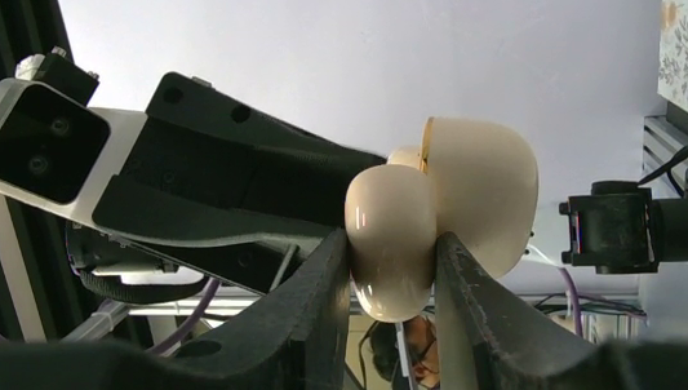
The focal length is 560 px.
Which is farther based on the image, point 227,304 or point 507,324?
point 227,304

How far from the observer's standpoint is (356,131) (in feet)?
2.887

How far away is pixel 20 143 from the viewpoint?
23.3 cm

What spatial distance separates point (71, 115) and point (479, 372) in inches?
8.97

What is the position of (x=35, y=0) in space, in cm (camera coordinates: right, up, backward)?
(-126.1, 80.2, -237.4)

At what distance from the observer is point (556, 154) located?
2.683ft

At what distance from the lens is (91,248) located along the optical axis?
30.5 centimetres

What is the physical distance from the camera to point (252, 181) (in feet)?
0.726

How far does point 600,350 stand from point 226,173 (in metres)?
0.200

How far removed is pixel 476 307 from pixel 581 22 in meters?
0.772

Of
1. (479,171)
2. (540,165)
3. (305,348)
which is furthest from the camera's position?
(540,165)

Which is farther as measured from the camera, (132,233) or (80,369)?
(132,233)

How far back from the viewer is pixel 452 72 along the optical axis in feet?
2.668

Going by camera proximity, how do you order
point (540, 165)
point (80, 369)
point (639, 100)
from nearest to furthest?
point (80, 369) < point (639, 100) < point (540, 165)

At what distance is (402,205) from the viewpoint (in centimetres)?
12.6

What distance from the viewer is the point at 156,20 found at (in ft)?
2.935

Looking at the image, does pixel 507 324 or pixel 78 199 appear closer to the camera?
pixel 507 324

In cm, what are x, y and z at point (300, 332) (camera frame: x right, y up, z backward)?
(-0.6, -1.9, -8.1)

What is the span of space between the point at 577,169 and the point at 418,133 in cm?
24.8

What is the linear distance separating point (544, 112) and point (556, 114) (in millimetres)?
19

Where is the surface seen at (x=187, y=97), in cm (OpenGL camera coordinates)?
(-6.3, 4.0, -23.4)

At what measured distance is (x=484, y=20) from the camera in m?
0.776

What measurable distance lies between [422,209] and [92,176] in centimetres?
16.6
